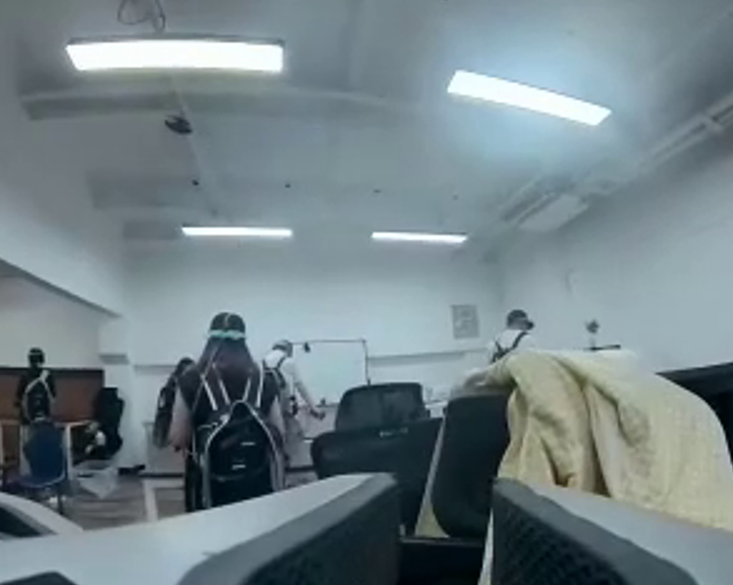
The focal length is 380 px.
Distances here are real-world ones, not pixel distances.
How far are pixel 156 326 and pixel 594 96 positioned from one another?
6.30 metres

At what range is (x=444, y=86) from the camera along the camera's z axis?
3.24m

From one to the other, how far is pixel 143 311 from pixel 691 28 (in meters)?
7.29

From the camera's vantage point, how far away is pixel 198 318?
5.47 metres

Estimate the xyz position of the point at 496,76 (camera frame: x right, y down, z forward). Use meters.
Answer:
(0.761, -1.361, 2.071)

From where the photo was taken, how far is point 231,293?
5.56 m

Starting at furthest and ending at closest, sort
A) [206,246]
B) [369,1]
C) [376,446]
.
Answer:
[206,246] > [369,1] > [376,446]

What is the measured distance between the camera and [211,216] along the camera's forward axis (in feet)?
16.88

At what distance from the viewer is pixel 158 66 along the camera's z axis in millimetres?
1932

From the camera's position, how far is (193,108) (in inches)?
131.18

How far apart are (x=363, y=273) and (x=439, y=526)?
5.39m

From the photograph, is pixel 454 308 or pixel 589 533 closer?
pixel 589 533

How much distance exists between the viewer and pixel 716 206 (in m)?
2.35

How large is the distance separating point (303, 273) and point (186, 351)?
204.4 cm

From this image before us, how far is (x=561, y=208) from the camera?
4.08m

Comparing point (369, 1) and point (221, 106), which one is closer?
point (369, 1)

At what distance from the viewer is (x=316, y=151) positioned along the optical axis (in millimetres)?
4061

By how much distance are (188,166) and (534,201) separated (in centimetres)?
408.8

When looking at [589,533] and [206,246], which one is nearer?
[589,533]

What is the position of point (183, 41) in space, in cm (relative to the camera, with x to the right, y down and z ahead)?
(-102.6, -132.5, 179.4)

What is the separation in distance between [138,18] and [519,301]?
17.951 ft

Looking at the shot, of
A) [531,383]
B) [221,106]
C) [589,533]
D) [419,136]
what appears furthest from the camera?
[419,136]

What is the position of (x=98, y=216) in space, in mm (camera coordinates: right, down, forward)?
(-3603, -1001, 4697)
